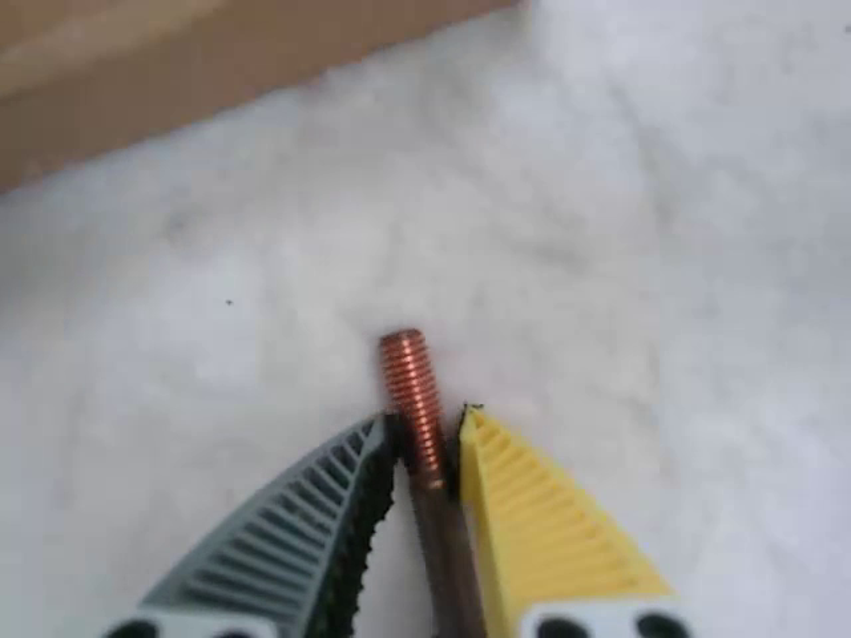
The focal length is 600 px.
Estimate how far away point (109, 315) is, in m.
0.12
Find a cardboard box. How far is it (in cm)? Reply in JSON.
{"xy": [160, 80], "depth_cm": 8.6}
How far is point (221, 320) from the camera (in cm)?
11.9
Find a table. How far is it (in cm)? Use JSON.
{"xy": [638, 266], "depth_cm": 12.2}
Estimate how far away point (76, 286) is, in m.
0.12
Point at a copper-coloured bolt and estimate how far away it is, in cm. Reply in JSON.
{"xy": [415, 399], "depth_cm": 11.6}
